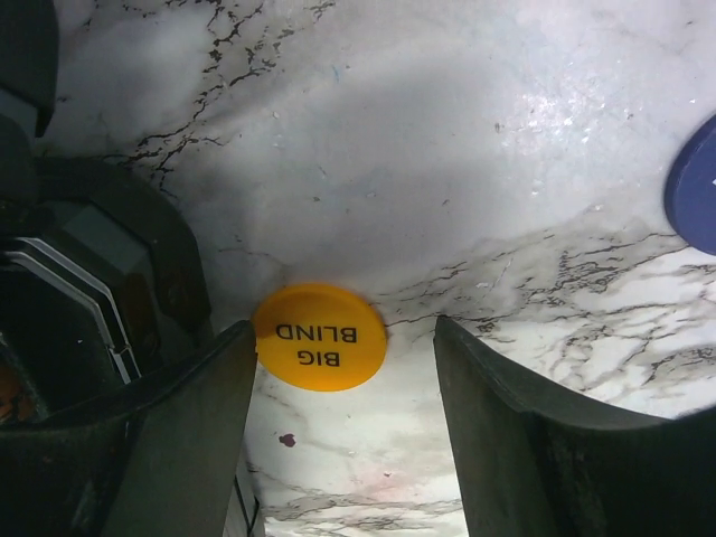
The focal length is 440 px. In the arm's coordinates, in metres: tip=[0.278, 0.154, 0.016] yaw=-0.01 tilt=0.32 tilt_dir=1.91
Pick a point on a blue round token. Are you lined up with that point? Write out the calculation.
Blue round token: at (689, 196)
Where the gripper would land: (344, 327)
Error right in the image ≈ 0.092 m
Error up in the image ≈ 0.051 m
Image right, in the arm's axes = (cos(yaw), sin(yaw)) = (cos(-0.01), sin(-0.01)) = (1.000, -0.010)
Image up, in the arm's axes = (-sin(yaw), cos(yaw)) = (0.010, 1.000)
Move = error right × image right + error up × image up = 0.092 × (1.000, -0.010) + 0.051 × (0.010, 1.000) = (0.093, 0.050) m
New position = tip + move = (0.278, 0.154) + (0.093, 0.050) = (0.371, 0.204) m
Distance to move = √(0.093² + 0.050²) = 0.106 m
Lined up (within 0.02 m)? 0.106 ≥ 0.02, so no
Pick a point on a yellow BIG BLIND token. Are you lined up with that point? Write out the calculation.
Yellow BIG BLIND token: at (321, 341)
Where the gripper would land: (344, 327)
Error right in the image ≈ -0.009 m
Error up in the image ≈ -0.007 m
Image right, in the arm's axes = (cos(yaw), sin(yaw)) = (cos(-0.01), sin(-0.01)) = (1.000, -0.010)
Image up, in the arm's axes = (-sin(yaw), cos(yaw)) = (0.010, 1.000)
Move = error right × image right + error up × image up = -0.009 × (1.000, -0.010) + (-0.007) × (0.010, 1.000) = (-0.009, -0.007) m
New position = tip + move = (0.278, 0.154) + (-0.009, -0.007) = (0.269, 0.147) m
Distance to move = √((-0.009)² + (-0.007)²) = 0.011 m
Lined up (within 0.02 m)? 0.011 < 0.02, so yes
